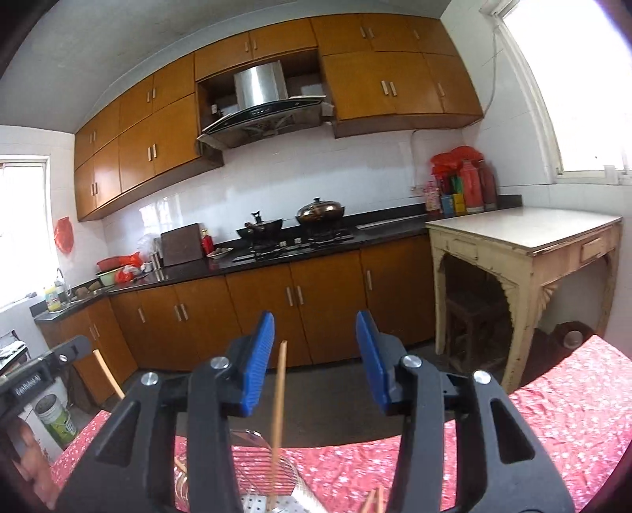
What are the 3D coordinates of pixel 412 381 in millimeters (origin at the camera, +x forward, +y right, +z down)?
(68, 32, 41)

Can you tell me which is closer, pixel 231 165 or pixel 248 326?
pixel 248 326

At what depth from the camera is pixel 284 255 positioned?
127.7 cm

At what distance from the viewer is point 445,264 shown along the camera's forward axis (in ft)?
3.783

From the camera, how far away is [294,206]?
1.772m

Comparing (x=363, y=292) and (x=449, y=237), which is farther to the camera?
(x=363, y=292)

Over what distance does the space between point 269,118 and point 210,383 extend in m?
1.553

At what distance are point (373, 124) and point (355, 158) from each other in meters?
0.320

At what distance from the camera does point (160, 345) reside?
1431 millimetres

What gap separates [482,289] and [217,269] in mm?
1415

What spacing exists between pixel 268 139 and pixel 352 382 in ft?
5.773

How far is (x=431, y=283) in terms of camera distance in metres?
1.268

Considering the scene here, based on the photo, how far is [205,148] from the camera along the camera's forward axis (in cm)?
142.8

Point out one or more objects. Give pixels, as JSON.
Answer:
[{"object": "holder", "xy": [295, 491]}]

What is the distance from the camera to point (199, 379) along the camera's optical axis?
6.6cm

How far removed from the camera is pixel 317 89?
1586mm

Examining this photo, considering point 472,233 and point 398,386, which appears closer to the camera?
point 398,386

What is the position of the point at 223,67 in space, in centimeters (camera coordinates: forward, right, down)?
(122.3, -64.4, -133.6)
